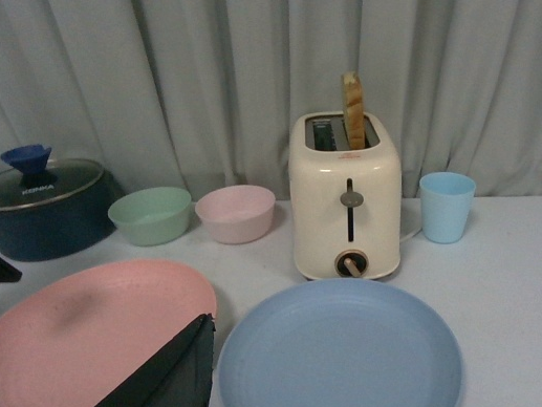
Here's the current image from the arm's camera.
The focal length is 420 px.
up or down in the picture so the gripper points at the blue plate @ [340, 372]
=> down
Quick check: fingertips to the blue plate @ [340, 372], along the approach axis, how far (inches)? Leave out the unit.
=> 8.0
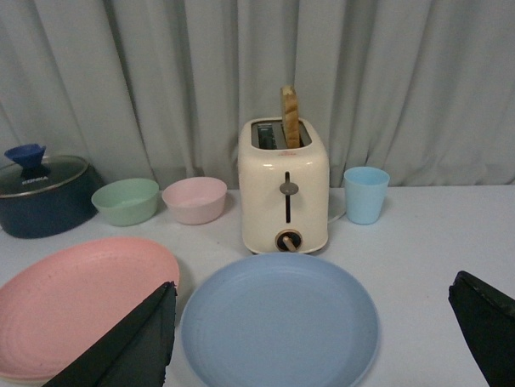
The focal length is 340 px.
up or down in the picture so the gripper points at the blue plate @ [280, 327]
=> down
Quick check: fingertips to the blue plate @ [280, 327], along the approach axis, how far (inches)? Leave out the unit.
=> 8.1
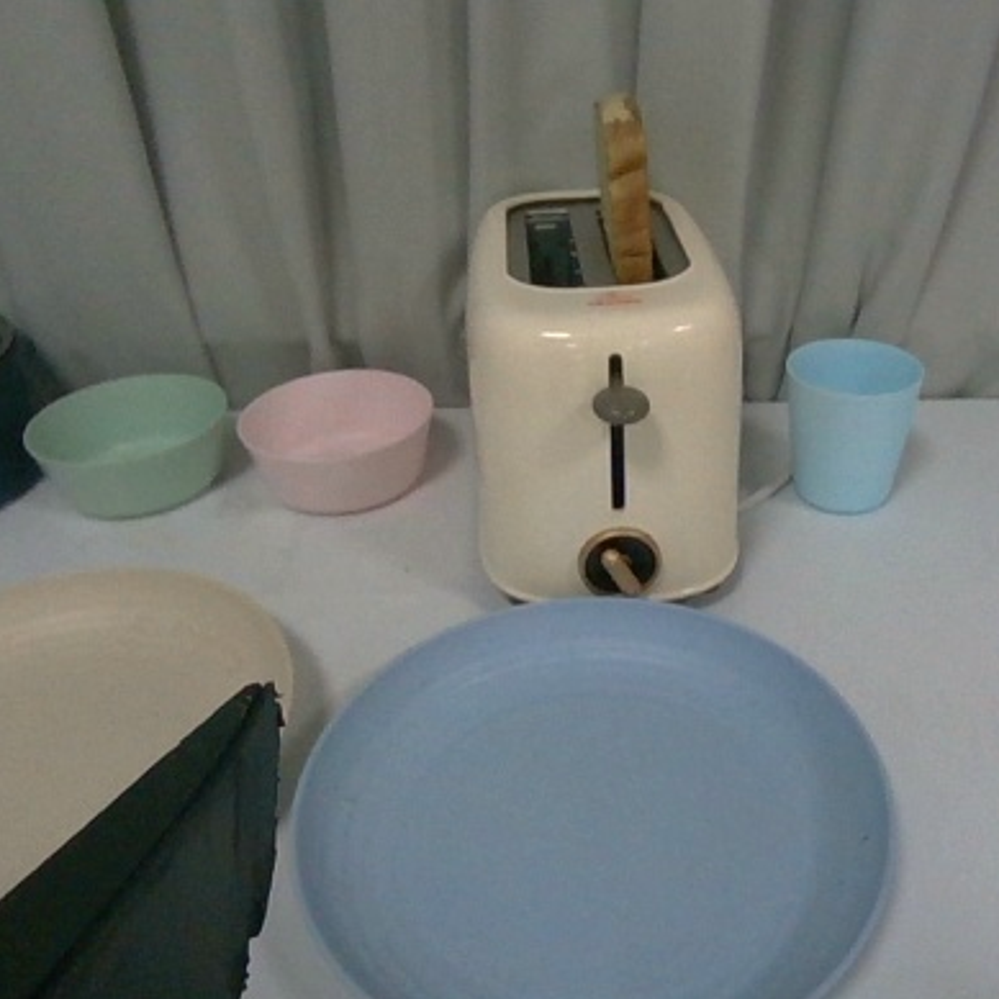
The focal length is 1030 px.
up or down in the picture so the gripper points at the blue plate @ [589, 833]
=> down
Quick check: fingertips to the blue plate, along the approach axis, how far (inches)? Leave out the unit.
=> 7.9
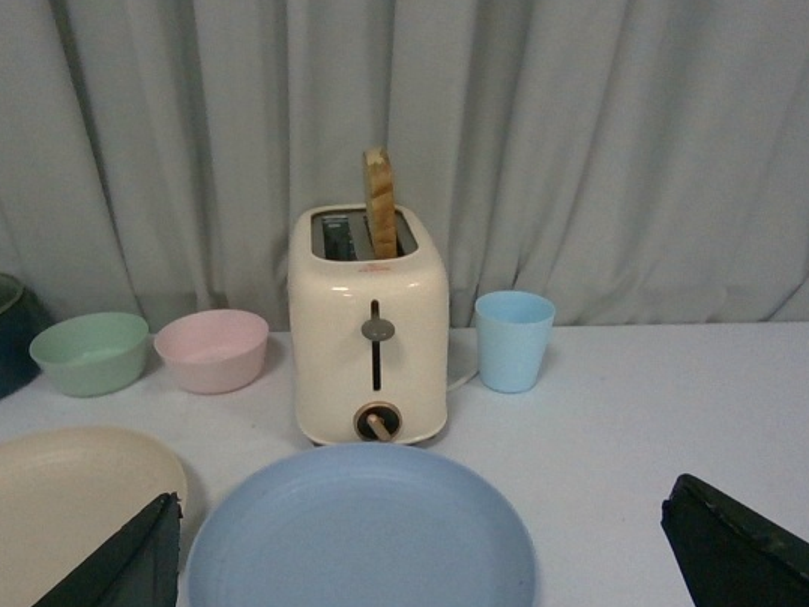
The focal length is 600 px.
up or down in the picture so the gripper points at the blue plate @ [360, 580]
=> down
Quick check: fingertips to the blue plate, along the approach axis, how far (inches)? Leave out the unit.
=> 7.9
